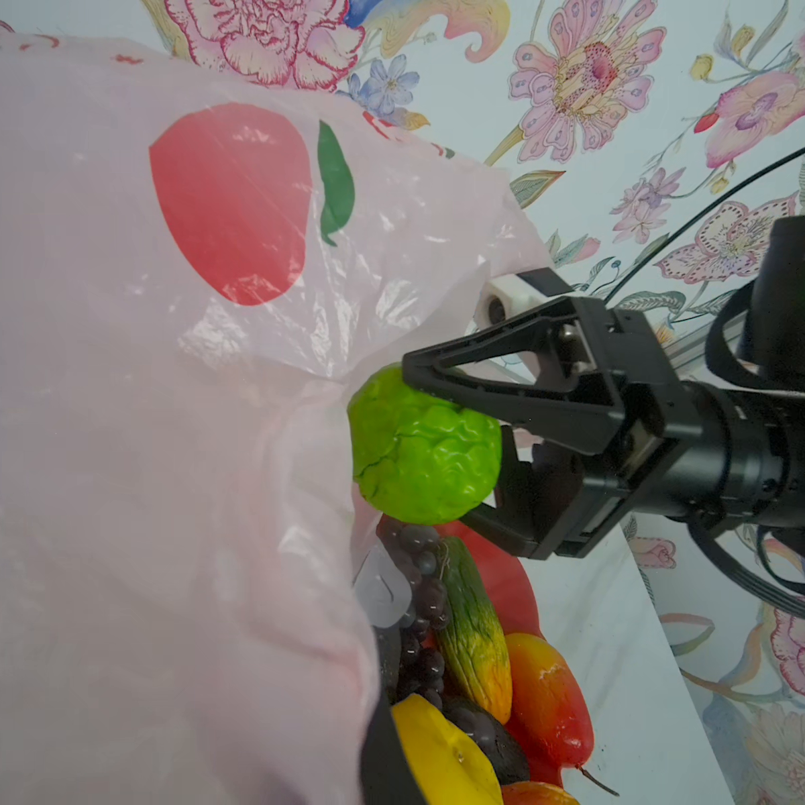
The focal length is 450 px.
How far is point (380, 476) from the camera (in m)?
0.19
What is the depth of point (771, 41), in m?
0.42
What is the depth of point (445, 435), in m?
0.18
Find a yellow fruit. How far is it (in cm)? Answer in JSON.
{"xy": [450, 767], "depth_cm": 20.0}
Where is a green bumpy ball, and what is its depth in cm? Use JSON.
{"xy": [428, 445], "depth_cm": 17.9}
